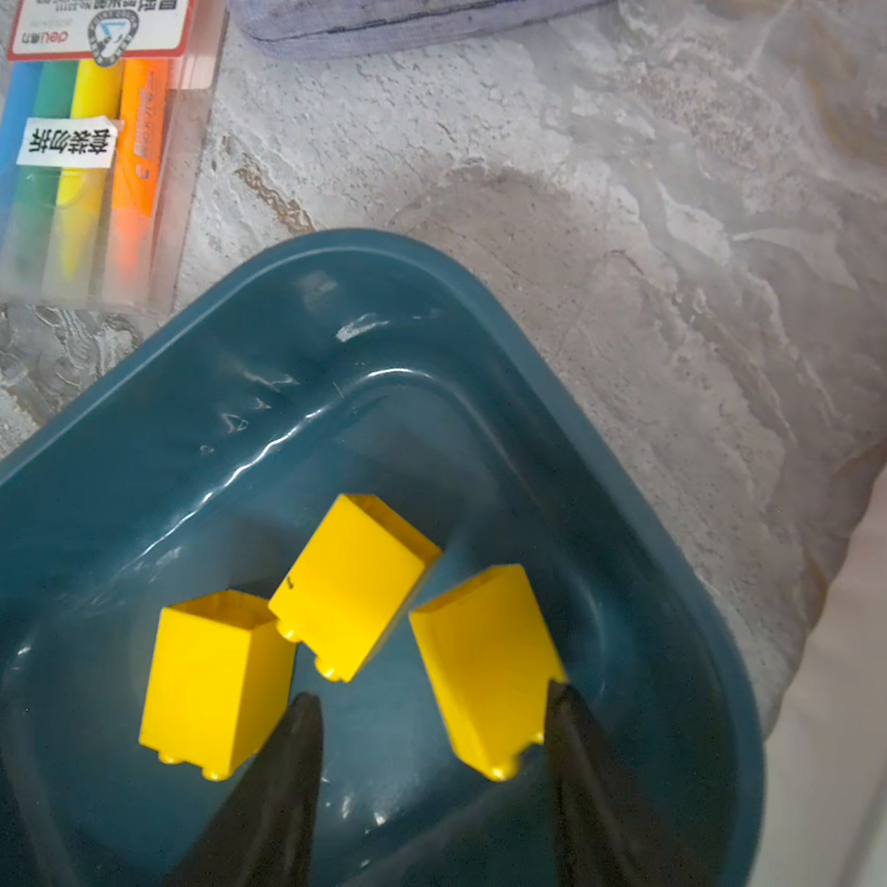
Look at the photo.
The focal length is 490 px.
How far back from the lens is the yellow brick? approximately 12.9 cm
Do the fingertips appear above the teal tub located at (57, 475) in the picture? no
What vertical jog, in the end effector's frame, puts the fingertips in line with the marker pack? 9.3 cm up
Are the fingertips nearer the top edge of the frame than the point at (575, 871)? yes
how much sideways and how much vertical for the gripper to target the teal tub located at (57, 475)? 10.2 cm left; 1.5 cm up
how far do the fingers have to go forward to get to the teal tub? approximately 5.9 cm
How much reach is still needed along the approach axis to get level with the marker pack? approximately 16.7 cm
